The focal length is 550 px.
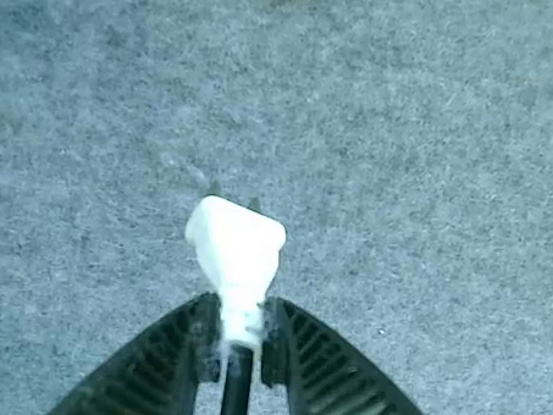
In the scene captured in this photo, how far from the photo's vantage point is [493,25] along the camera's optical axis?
0.757ft

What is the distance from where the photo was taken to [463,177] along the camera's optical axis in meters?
0.24

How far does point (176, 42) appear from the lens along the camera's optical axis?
0.22m

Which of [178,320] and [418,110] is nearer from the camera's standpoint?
[178,320]

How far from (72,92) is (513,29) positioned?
0.18 meters

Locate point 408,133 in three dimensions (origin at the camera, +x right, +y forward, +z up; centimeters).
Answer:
(5.6, 23.5, 3.1)

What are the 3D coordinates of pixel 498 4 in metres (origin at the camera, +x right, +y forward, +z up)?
(0.092, 0.229, 0.084)

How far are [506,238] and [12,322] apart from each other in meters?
0.22

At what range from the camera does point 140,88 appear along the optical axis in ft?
0.73

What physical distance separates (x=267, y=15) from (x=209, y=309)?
139 mm

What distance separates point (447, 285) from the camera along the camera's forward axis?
0.819 ft

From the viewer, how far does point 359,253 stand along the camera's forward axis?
0.797 ft

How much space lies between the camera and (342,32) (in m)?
0.23

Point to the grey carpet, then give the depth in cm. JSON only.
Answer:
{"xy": [504, 226], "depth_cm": 24.7}

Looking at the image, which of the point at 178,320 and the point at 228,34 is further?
the point at 228,34

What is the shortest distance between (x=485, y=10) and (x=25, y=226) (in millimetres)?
209

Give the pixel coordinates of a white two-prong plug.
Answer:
(237, 239)

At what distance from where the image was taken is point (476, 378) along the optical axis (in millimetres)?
260
